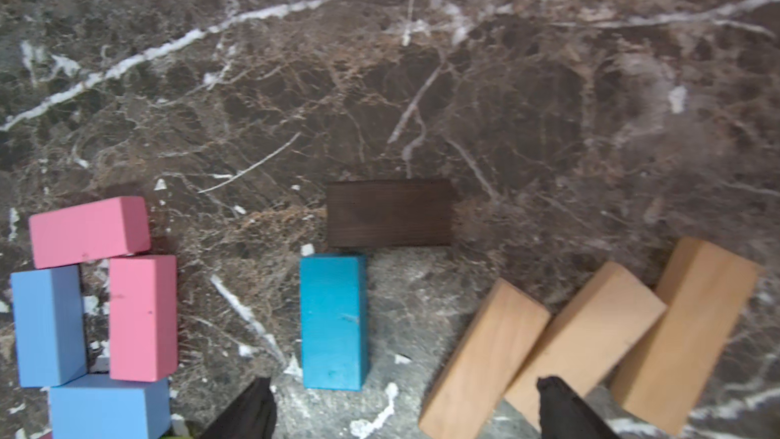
Operator question: how far should I jog the arm left/right and up/down to center on the light blue block near 101,410 in cm? 16.3 left; 8.5 down
Distance of the dark brown block near 379,212 from the gripper fingertips in cm? Digits only. 8.1
The light-blue block near 47,297 closer than 30 cm to the fingertips? Write 1 for yes and 0 for no. 1
In the direction the gripper is pointing, how far off is the light blue block near 101,410 in cm? Digits only. 5.2
